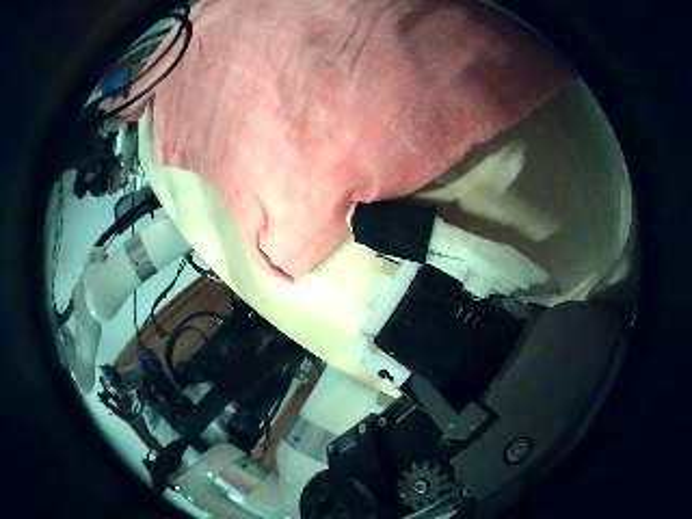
| measured depth of point column 338, row 293 | 0.10 m |
| measured depth of point column 301, row 269 | 0.09 m |
| measured depth of point column 267, row 295 | 0.15 m |
